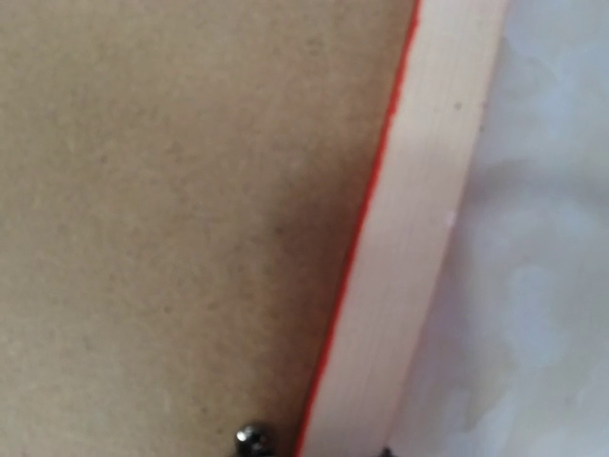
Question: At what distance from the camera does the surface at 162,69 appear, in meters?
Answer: 0.082 meters

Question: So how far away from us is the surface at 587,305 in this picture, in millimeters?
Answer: 102 millimeters

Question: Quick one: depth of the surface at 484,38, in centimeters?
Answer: 7.5 centimeters

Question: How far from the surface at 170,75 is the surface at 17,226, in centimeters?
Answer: 4.1 centimeters

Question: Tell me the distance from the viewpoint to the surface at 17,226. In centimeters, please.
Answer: 8.5 centimeters

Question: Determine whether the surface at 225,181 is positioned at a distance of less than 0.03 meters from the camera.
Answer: nope

